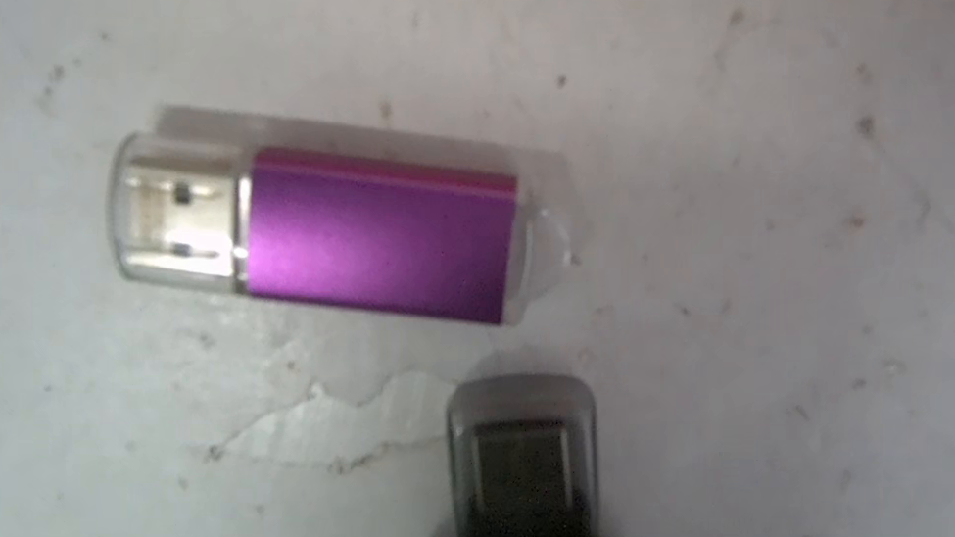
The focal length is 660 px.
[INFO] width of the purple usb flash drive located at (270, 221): 1.6 cm
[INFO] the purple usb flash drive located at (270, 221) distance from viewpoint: 7.5 cm
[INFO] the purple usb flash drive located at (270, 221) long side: 4.9 cm
